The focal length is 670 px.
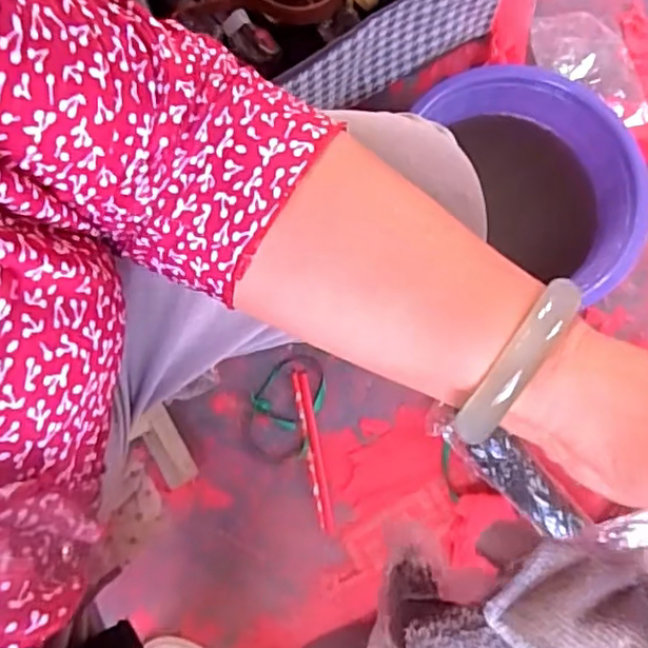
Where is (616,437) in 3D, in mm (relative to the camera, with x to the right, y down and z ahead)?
(98, 35, 234)

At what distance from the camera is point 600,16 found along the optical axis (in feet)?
2.88

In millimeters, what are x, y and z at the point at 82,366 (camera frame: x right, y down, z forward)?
(-101, 15, 285)

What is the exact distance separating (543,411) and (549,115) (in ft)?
2.01

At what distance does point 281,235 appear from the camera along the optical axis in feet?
0.90

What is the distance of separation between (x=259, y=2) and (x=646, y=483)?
717 millimetres

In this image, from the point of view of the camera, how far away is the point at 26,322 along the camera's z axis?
256mm

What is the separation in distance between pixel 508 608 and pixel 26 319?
0.684 ft

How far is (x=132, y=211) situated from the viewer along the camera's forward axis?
28.6 centimetres

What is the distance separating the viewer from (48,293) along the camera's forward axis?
265 millimetres

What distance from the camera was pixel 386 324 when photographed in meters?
0.27

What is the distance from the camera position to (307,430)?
31.82 inches

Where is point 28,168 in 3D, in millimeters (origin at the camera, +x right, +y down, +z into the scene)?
(-110, -60, 241)

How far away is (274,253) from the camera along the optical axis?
0.28 meters

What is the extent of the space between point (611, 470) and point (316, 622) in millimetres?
612

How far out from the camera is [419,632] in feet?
0.97
